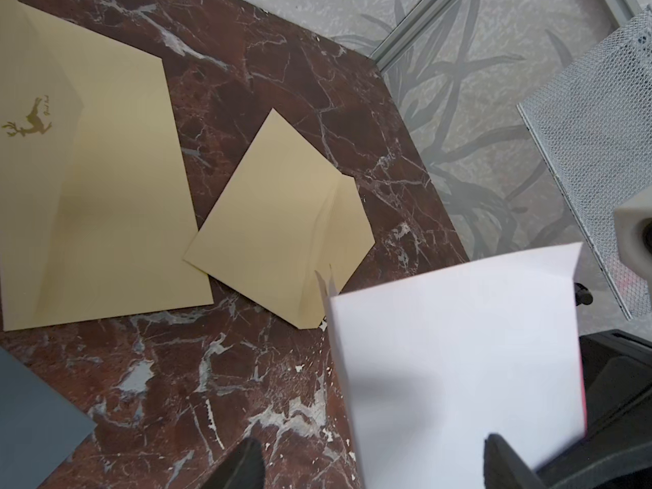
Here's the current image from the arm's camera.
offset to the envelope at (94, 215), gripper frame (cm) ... left: 18, up: 1, forward: 15
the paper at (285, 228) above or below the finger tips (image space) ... above
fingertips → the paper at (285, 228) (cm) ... 28
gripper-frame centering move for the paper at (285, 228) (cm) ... left: 9, down: 4
